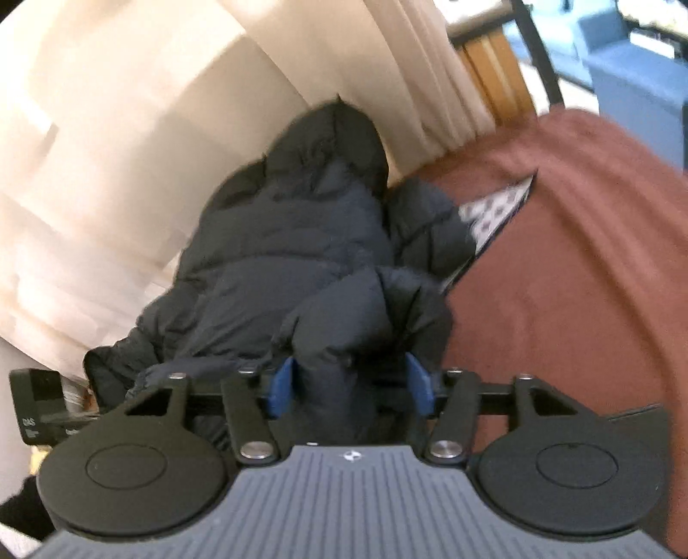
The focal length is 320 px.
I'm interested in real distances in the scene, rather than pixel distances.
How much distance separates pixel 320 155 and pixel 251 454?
1.123 feet

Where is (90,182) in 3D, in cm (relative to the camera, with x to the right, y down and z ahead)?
(-47.3, -18.8, 45.4)

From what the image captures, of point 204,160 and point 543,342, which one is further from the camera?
point 204,160

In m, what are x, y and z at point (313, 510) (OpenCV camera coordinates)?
(-0.005, 0.036, 0.042)

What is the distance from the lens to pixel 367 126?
0.385m

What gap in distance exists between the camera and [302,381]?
117mm

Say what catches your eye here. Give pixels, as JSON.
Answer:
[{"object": "patterned cloth", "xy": [495, 210]}, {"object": "reddish-brown blanket", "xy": [559, 258]}]

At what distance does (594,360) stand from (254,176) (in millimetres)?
448

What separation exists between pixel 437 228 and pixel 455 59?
25.8 cm

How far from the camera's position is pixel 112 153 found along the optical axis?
42.5 centimetres

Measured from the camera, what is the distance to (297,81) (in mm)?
382

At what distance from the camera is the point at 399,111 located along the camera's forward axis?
0.399m

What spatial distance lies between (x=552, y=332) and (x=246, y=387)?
0.973 ft

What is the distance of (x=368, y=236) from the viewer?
27.8cm

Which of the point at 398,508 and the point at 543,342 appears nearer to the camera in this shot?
the point at 398,508

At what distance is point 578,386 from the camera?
0.736ft

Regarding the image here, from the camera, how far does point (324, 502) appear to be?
0.146ft
